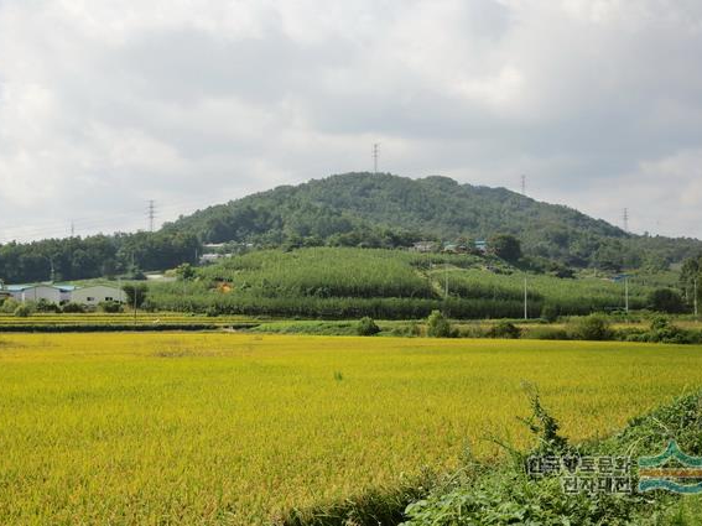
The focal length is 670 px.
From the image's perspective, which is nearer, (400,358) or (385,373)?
(385,373)

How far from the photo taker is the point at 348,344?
157ft

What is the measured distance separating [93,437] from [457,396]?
32.9ft

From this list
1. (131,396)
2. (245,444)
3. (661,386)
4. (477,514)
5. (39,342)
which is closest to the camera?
(477,514)

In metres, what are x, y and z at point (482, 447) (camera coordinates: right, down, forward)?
(2.42, 3.41, 12.32)

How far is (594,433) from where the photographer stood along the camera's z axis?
44.9 ft

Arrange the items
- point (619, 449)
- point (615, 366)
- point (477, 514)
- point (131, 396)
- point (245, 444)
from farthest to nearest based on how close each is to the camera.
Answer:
point (615, 366)
point (131, 396)
point (245, 444)
point (619, 449)
point (477, 514)

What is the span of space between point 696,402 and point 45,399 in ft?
49.3

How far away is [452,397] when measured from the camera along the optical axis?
1843 cm

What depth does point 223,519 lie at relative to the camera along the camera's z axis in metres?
7.97

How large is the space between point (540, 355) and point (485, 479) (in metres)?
29.0

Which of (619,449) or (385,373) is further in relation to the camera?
(385,373)

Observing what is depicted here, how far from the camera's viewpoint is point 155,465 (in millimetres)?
10216

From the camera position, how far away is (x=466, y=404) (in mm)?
17246

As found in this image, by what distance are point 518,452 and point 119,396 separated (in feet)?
39.6

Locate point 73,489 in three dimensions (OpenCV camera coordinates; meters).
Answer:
(-3.78, 3.09, 9.02)

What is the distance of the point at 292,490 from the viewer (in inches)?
361

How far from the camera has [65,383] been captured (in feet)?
66.4

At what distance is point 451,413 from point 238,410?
497 cm

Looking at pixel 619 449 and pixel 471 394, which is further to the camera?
pixel 471 394

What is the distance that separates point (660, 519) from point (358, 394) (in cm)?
1260

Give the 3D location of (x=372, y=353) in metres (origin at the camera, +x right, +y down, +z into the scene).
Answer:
(1.17, 5.03, 37.05)

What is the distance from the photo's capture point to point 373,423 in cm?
1401
